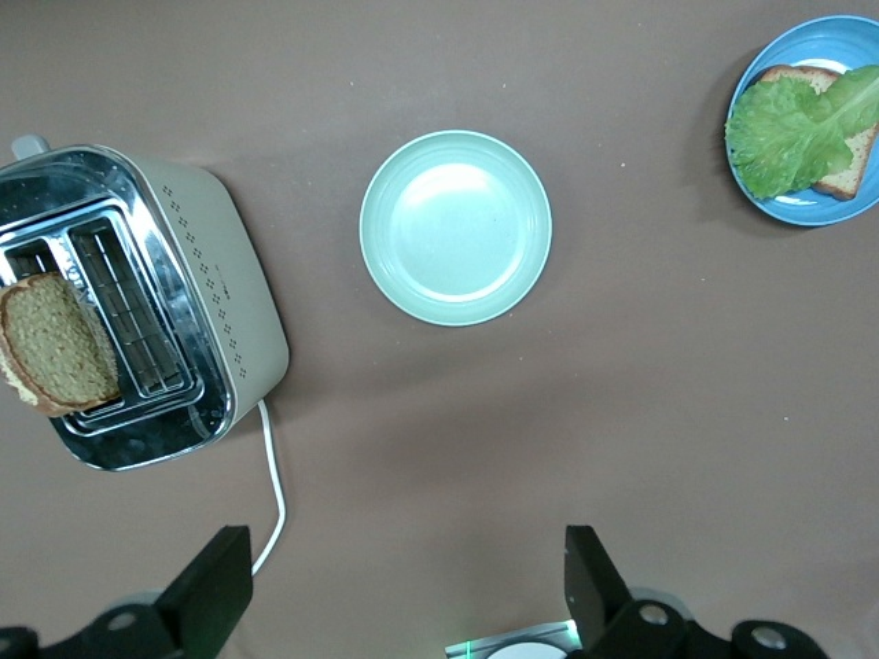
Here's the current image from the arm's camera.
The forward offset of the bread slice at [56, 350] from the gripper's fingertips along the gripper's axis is 9 inches.
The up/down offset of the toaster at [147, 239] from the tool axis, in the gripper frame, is 4 inches up.
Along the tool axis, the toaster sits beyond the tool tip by 10 inches.
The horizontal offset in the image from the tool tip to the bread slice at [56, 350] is 11 inches to the left.
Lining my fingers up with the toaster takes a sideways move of 8 inches to the left.
